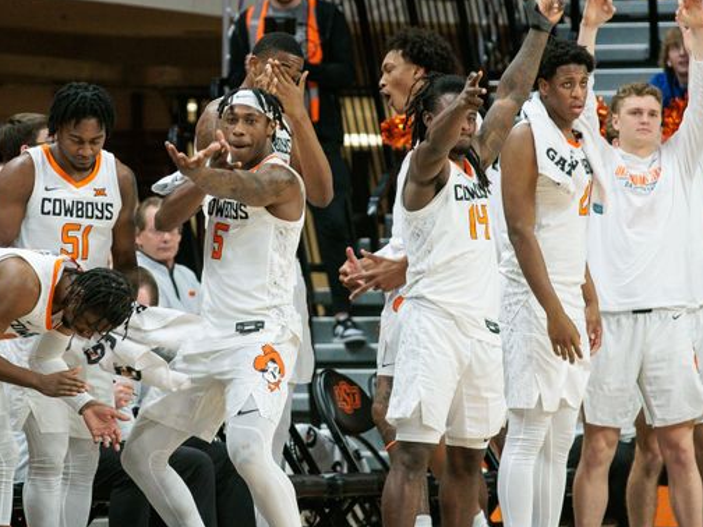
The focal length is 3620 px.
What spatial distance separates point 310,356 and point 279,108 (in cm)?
253

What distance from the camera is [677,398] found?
15.4m

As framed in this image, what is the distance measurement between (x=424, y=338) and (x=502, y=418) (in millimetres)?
585

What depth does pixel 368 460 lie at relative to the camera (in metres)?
20.0

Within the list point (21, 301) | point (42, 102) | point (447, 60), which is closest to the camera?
point (21, 301)

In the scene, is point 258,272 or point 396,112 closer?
point 258,272

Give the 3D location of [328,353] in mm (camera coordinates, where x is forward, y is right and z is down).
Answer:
(21764, -138, 541)

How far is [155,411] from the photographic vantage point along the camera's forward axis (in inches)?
547

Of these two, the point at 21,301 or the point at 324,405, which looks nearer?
the point at 21,301

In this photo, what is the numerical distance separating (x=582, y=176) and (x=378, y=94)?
992cm

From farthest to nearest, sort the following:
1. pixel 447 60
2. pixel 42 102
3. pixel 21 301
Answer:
pixel 42 102 > pixel 447 60 > pixel 21 301

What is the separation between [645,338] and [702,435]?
79 centimetres

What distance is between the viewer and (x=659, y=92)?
16.3 meters

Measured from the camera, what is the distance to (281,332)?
13.7m

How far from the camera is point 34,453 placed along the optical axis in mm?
14124

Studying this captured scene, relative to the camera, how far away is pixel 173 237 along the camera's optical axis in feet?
58.9

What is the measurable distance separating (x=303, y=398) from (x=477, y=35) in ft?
22.7

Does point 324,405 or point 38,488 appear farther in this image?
point 324,405

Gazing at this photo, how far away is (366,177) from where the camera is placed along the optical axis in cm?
2605

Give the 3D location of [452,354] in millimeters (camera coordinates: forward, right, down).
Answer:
(13900, 389, 351)

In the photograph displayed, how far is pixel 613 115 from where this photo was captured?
53.8ft

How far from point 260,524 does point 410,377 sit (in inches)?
90.5

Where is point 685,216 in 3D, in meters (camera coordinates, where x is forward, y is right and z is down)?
(15.96, 1.47, -0.21)
